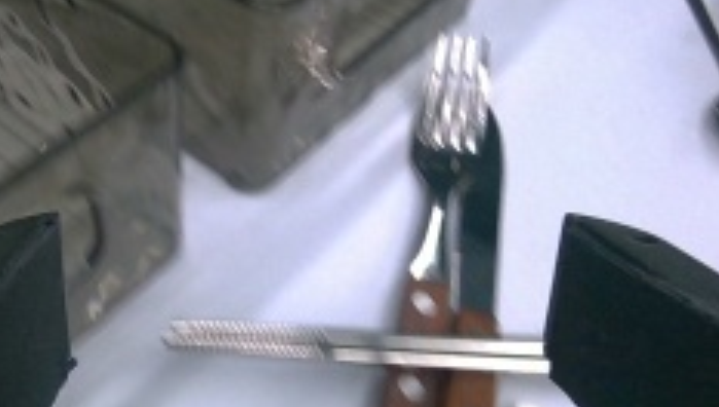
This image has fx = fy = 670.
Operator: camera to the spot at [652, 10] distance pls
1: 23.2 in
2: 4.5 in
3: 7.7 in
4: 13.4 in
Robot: 4
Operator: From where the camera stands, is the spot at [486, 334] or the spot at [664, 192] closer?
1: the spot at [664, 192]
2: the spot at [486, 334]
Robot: 2
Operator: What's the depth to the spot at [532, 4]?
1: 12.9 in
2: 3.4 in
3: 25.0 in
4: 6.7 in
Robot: 1
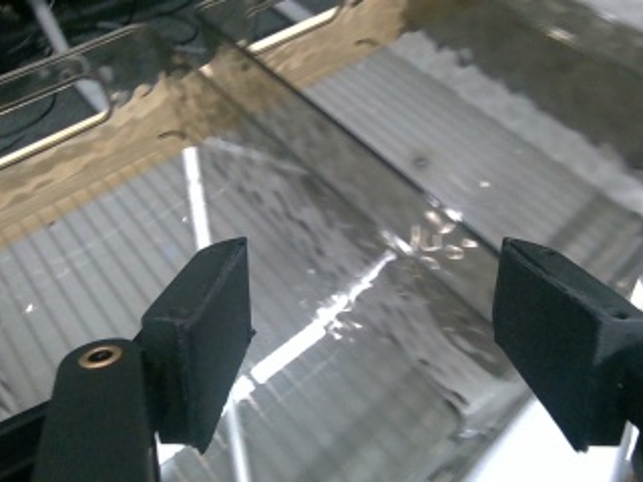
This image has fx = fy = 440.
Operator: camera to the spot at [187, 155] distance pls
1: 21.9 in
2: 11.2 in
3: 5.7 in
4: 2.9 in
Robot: 2
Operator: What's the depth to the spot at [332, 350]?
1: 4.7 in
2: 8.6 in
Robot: 2
